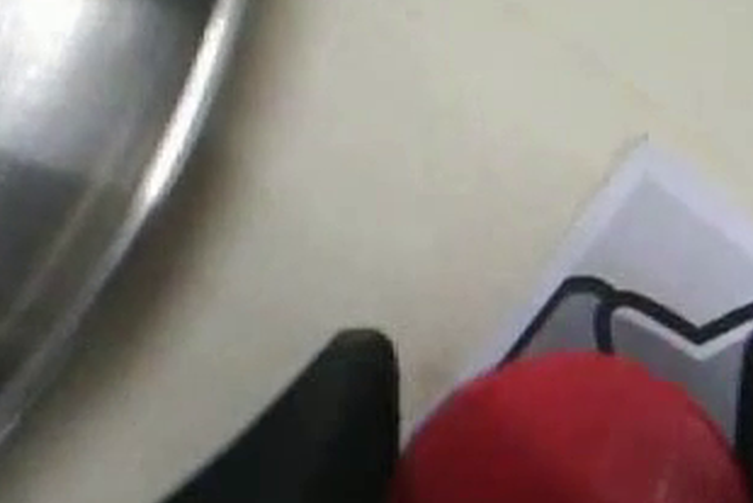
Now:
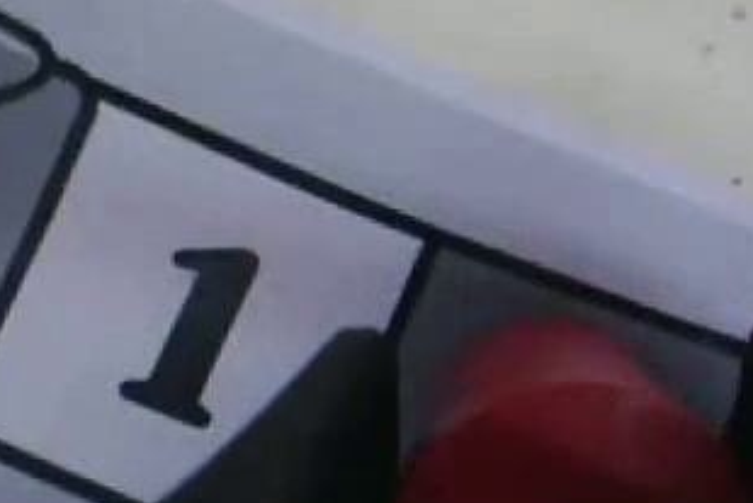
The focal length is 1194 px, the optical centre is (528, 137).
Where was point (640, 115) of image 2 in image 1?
out of view
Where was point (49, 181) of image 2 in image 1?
out of view
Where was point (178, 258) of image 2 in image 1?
out of view
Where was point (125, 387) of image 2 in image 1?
out of view
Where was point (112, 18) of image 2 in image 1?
out of view
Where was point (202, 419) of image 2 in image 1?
out of view
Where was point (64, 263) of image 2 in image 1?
out of view
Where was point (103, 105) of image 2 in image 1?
out of view
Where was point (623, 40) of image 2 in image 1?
out of view
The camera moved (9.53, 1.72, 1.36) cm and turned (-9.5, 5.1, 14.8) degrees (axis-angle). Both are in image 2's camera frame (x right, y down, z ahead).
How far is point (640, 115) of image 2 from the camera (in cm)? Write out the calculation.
Match in image 1: out of view, so can't triangulate
Estimated depth ≈ 15.7 cm
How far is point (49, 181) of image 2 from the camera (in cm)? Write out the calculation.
Match in image 1: out of view, so can't triangulate
Estimated depth ≈ 15.3 cm
